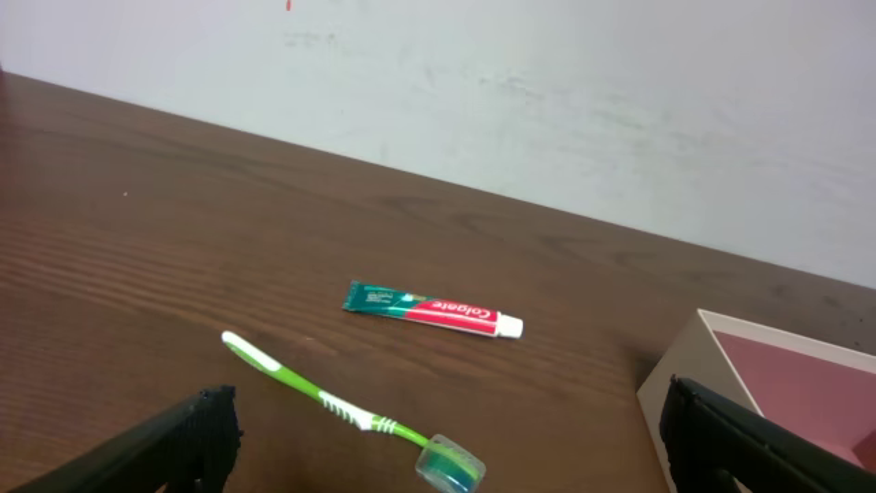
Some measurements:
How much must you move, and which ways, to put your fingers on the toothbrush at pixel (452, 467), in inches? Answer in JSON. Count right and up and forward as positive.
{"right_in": 0.3, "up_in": -6.0, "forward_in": 4.0}
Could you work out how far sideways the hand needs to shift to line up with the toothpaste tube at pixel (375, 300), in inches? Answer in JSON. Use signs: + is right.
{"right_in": -2.1}
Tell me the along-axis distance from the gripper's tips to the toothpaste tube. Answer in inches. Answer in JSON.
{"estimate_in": 9.3}
